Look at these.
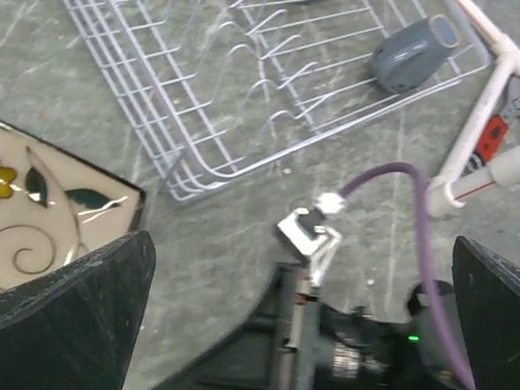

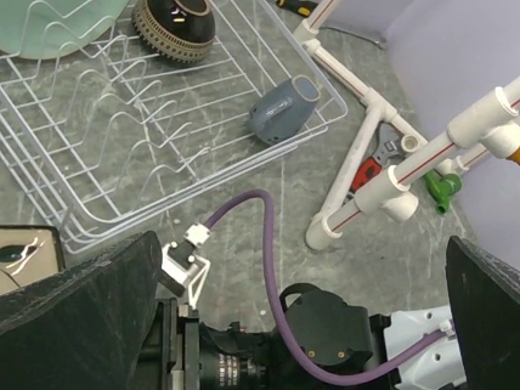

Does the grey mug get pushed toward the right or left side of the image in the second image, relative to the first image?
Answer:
left
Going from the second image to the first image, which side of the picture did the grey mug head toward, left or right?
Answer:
right
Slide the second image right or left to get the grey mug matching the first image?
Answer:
right
